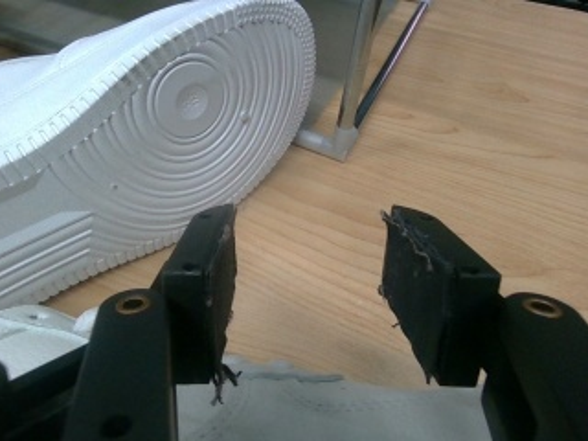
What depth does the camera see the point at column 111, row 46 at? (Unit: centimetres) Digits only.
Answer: 15.1
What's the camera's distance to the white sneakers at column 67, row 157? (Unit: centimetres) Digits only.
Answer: 14.4
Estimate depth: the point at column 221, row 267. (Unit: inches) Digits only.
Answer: 3.3
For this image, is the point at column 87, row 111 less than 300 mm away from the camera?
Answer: Yes
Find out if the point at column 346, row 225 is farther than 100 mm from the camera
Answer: Yes
